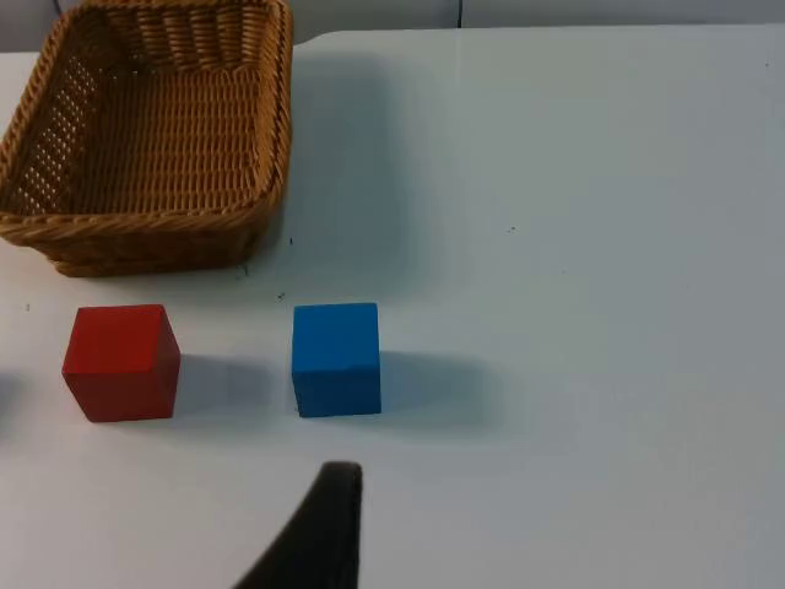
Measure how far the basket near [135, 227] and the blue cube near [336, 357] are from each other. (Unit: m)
about 0.156 m
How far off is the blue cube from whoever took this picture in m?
about 0.422 m
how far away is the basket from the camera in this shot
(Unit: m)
about 0.466 m
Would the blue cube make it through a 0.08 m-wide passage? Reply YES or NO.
YES
